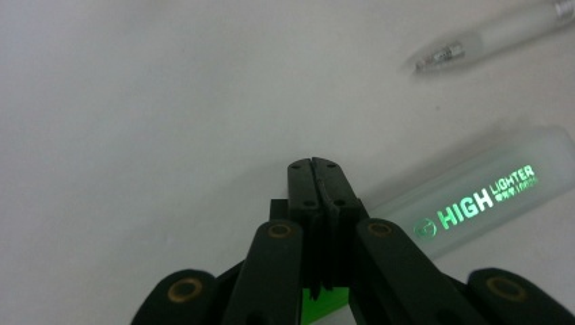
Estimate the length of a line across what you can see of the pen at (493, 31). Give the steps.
Actual size: about 1.2 cm
Edge pixels: (490, 22), (501, 49)
Size in the image = sqrt((501 - 490)^2 + (49 - 22)^2) = 29 px
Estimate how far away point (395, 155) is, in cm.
11.4
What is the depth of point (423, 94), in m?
0.12
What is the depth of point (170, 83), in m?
0.11
